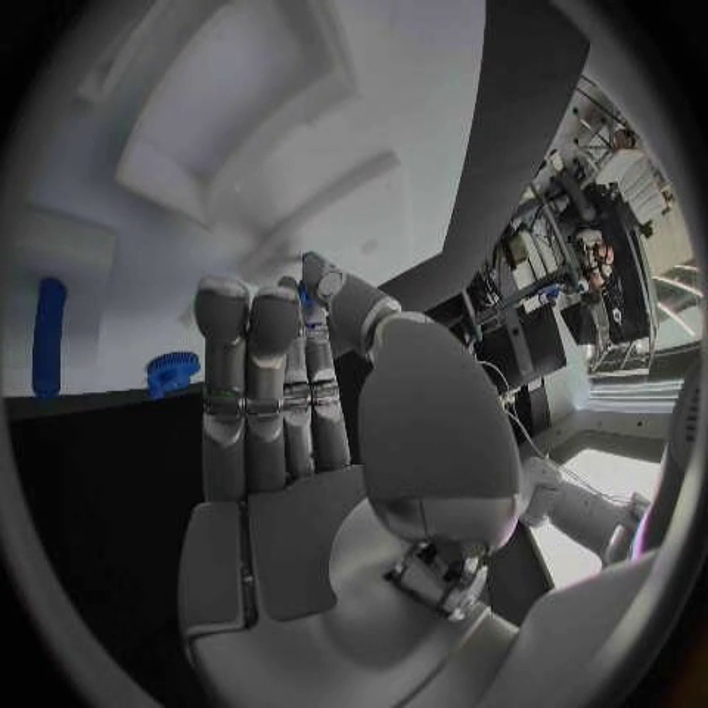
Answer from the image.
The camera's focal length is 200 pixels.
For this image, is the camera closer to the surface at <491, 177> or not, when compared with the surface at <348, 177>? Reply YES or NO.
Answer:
NO
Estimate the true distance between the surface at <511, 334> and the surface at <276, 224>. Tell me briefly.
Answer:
It's about 128.9 centimeters.
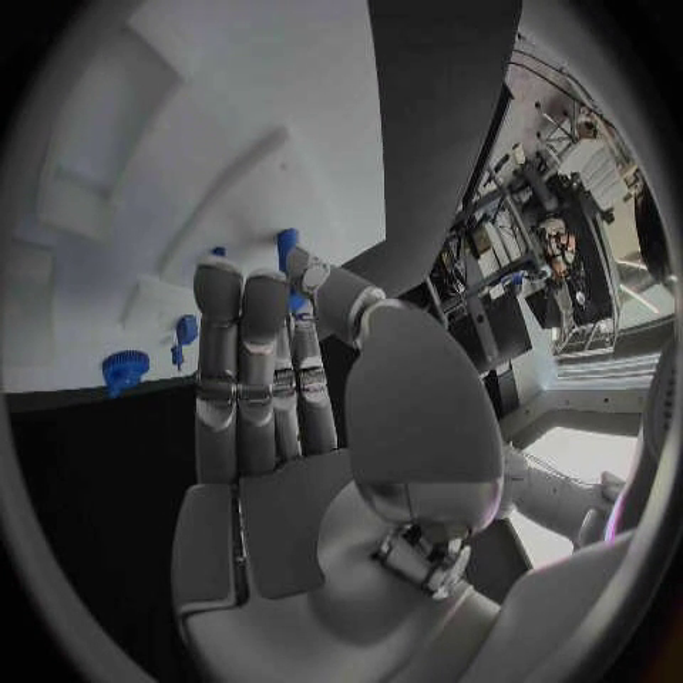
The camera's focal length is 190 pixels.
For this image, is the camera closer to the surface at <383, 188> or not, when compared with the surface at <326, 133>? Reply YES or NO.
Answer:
NO
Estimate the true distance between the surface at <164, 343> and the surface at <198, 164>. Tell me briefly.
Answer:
It's about 18.6 centimeters.
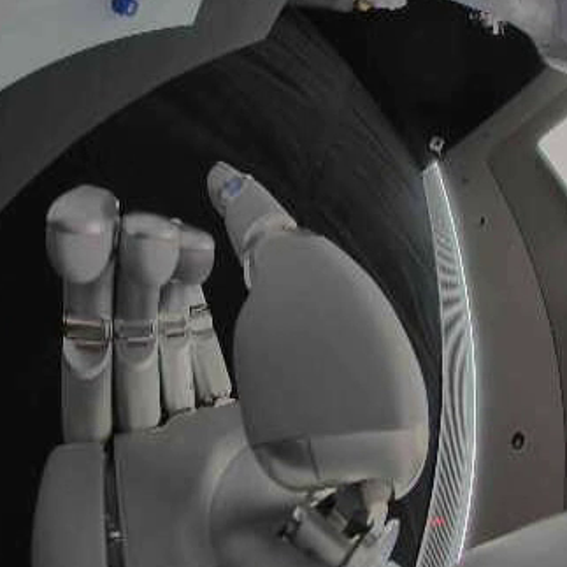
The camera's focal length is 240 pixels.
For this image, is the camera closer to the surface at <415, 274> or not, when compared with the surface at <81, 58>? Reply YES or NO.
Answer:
NO
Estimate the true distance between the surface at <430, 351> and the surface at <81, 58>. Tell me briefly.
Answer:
It's about 194.0 centimeters.
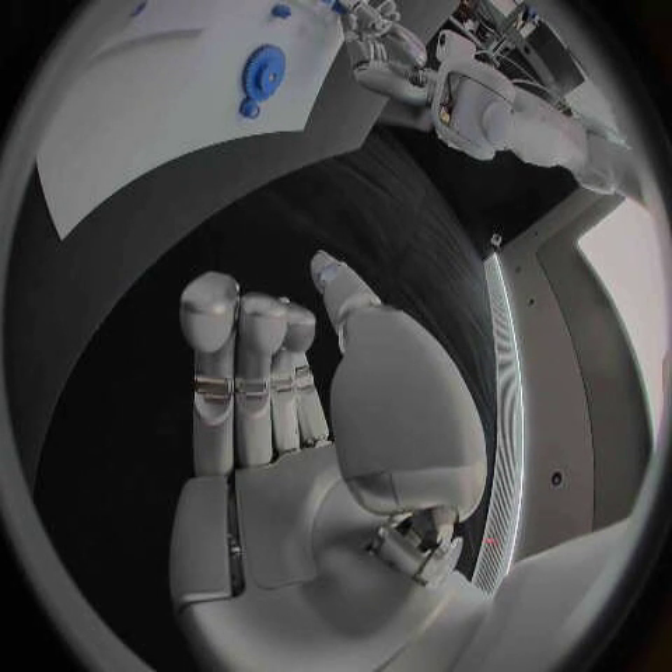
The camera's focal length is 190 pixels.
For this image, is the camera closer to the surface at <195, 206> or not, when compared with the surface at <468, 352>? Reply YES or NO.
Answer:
YES
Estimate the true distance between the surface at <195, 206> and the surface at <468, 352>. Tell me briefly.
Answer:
It's about 163.8 centimeters.
